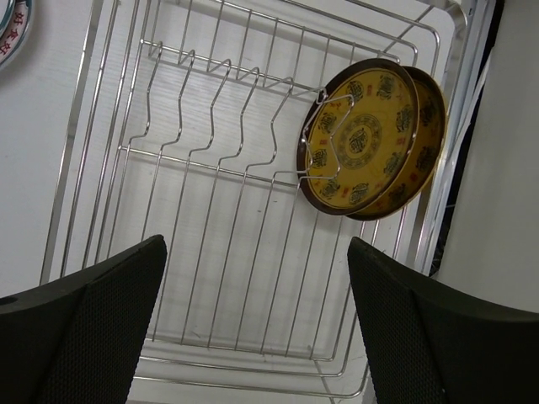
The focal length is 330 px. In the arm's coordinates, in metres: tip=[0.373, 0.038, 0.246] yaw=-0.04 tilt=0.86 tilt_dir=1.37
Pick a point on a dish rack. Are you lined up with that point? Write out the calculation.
Dish rack: at (180, 151)
Where the gripper would land if lowered vertically: (227, 212)
Offset right in the image: about -0.053 m
Offset up in the image: about 0.067 m
Image right, in the arm's axes = (cos(yaw), sin(yaw)) = (cos(-0.04), sin(-0.04)) = (0.999, -0.040)
Image up, in the arm's axes = (-sin(yaw), cos(yaw)) = (0.040, 0.999)
Move = offset right * image right + offset up * image up = -0.053 * (0.999, -0.040) + 0.067 * (0.040, 0.999) = (-0.050, 0.069) m
New position = tip + move = (0.373, 0.038) + (-0.050, 0.069) = (0.323, 0.107) m
Length of the move = sqrt((-0.050)^2 + 0.069^2) = 0.085 m
Lined up (within 0.02 m)? 0.085 >= 0.02, so no
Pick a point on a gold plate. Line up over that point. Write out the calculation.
Gold plate: at (373, 140)
Where the gripper would land if lowered vertically: (227, 212)
Offset right in the image: about 0.129 m
Offset up in the image: about 0.072 m
Image right, in the arm's axes = (cos(yaw), sin(yaw)) = (cos(-0.04), sin(-0.04)) = (0.999, -0.040)
Image up, in the arm's axes = (-sin(yaw), cos(yaw)) = (0.040, 0.999)
Move = offset right * image right + offset up * image up = 0.129 * (0.999, -0.040) + 0.072 * (0.040, 0.999) = (0.132, 0.067) m
New position = tip + move = (0.373, 0.038) + (0.132, 0.067) = (0.505, 0.105) m
Length of the move = sqrt(0.132^2 + 0.067^2) = 0.148 m
Lined up already (within 0.02 m)? 0.148 >= 0.02, so no
